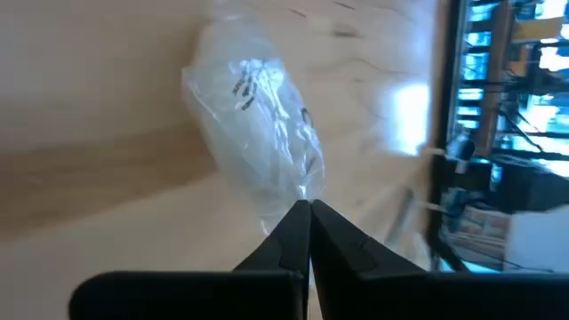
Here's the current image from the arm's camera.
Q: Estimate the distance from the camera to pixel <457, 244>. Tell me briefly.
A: Somewhere near 0.557 m.
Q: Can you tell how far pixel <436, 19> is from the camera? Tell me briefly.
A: 0.426 m or so.
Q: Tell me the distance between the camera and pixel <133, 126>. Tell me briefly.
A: 0.109 m from the camera.
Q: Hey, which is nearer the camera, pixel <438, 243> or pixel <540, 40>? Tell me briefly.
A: Going with pixel <438, 243>.
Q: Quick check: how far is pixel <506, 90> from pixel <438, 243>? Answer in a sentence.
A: My estimate is 1.397 m.
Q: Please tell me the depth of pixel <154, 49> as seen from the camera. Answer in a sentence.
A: That's 0.112 m.
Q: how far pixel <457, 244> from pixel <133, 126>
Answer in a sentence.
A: I get 0.619 m.
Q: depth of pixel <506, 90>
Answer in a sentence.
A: That's 1.521 m.
